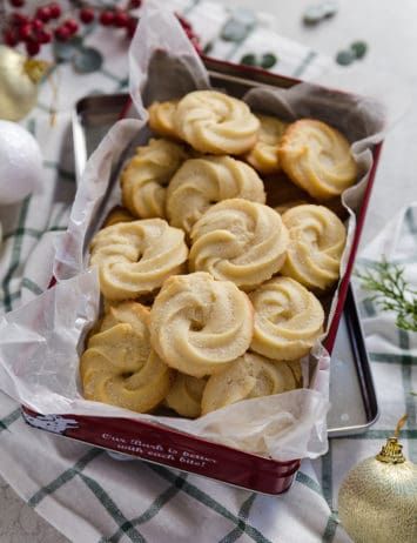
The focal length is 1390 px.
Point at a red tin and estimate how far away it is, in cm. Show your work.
Location: (185, 442)
Endpoints: (170, 463), (294, 79)
Span in pixels = sqrt((294 - 170)**2 + (463 - 79)**2) = 404 px
Actual span ~ 20.3 cm
Depth = focal length * actual span / span in pixels = 1390 * 20.3 / 404 = 69.8 cm
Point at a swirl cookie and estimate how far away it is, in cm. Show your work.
Location: (125, 362)
Endpoints: (116, 306), (133, 410)
Span in pixels = sqrt((133 - 116)**2 + (410 - 306)**2) = 105 px
Actual span ~ 5.5 cm
Depth = focal length * actual span / span in pixels = 1390 * 5.5 / 105 = 72.8 cm
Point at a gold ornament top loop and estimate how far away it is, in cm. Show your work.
Location: (392, 447)
Endpoints: (388, 463), (403, 415)
Span in pixels = sqrt((403 - 388)**2 + (463 - 415)**2) = 50 px
Actual span ~ 2.6 cm
Depth = focal length * actual span / span in pixels = 1390 * 2.6 / 50 = 72.3 cm
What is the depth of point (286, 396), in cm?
69.6
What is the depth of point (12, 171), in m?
0.843
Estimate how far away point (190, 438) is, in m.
0.685
